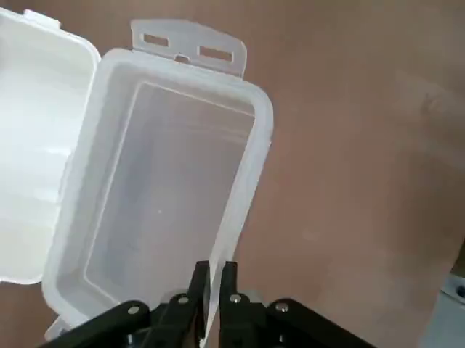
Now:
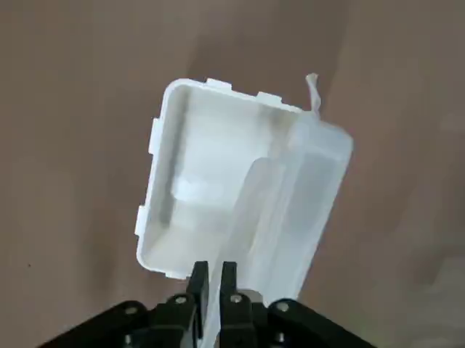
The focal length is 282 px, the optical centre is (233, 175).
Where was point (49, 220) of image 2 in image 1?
out of view
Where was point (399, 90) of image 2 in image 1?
[258, 67]
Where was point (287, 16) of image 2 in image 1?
out of view
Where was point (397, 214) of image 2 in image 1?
[269, 212]
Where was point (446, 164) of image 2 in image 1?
[317, 155]
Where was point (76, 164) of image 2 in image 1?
out of view
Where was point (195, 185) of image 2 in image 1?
[9, 161]
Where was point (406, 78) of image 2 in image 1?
[264, 55]
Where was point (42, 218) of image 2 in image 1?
out of view
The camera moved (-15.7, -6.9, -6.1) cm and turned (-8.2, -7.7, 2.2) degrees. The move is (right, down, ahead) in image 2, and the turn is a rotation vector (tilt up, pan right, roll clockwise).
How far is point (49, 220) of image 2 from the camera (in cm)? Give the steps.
Same point in image 1: out of view, so can't triangulate
Depth ≈ 41.2 cm
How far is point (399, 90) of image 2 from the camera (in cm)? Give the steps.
Same point in image 1: (258, 67)
Lens distortion: small
Without the rotation = (258, 67) rotated by (8.2, 7.7, -2.2) degrees = (295, 13)
Parallax in x = 295 - 399 = -104 px
Pixels from centre = 295 - 233 = 62 px
Depth = (focal length * move right - pixels from centre * move ahead) / parallax = (282 * (-15.7) - 62 * (-6.1)) / (-104) = (-4427.4 - (-378.2)) / (-104) = -4049.2 / (-104) = 38.9 cm
